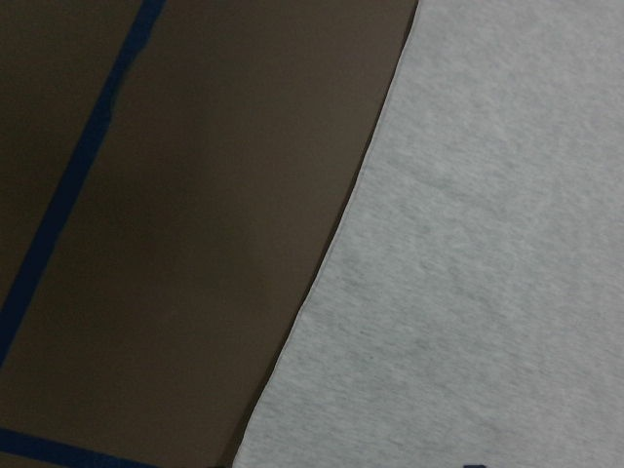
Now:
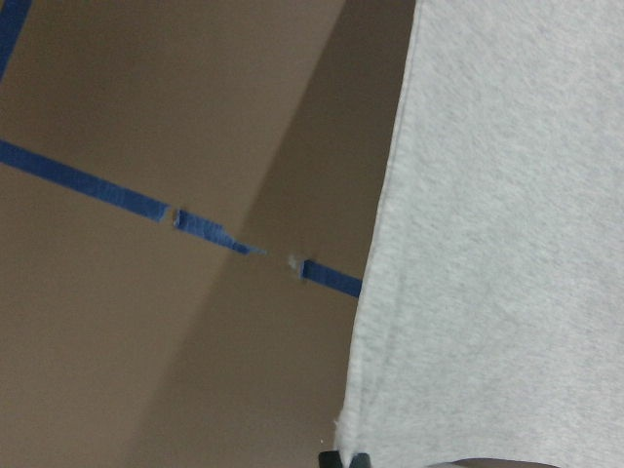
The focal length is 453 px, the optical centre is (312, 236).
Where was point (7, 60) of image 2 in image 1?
[12, 340]
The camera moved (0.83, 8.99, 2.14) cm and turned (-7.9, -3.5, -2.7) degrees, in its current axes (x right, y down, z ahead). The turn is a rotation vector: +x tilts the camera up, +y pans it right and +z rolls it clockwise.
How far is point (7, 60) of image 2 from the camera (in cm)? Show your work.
Match in image 1: (12, 340)
Lens distortion: small
Without the rotation = (12, 340) rotated by (7.9, 3.5, 2.7) degrees = (53, 261)
Disparity in y = 261 - 60 = 201 px
Pixels from centre = 261 - 236 = 25 px
Depth = (focal length * move down - pixels from centre * move ahead) / disparity = (453 * 8.99 - 25 * 2.14) / 201 = (4072.47 - 53.5) / 201 = 4018.97 / 201 = 20.0 cm
